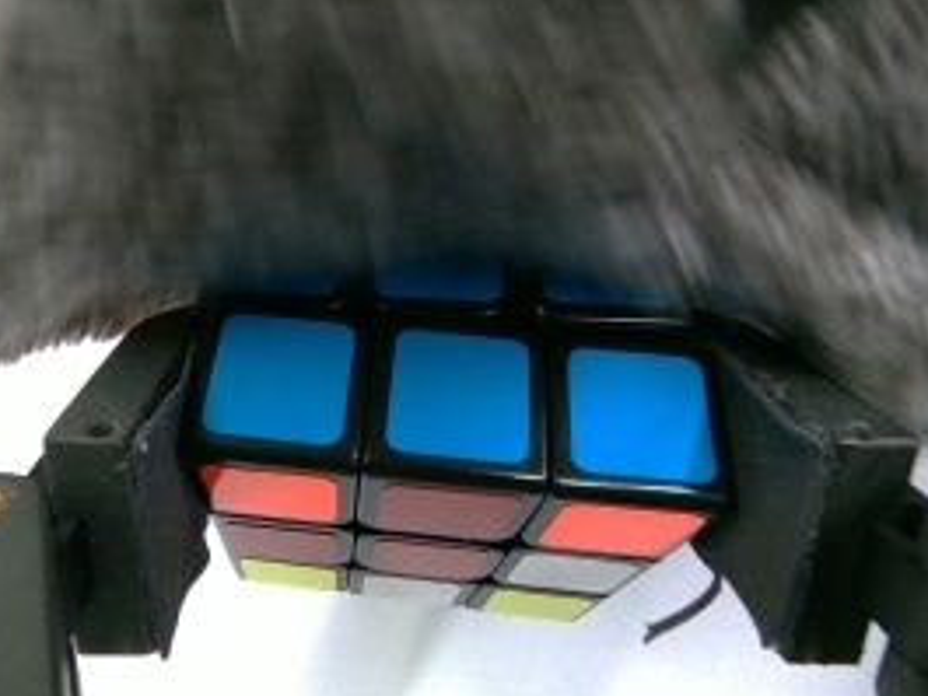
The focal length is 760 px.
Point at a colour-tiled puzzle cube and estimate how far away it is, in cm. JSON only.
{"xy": [460, 452], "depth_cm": 8.2}
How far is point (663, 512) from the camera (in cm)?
8.1
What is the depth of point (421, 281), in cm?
9.1
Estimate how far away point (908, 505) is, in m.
0.069
